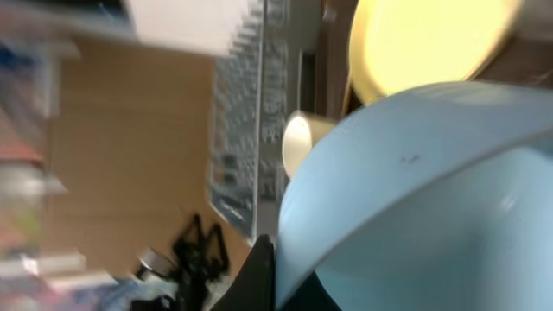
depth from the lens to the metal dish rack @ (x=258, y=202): 424 mm
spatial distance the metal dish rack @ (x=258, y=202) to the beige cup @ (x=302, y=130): 146 mm
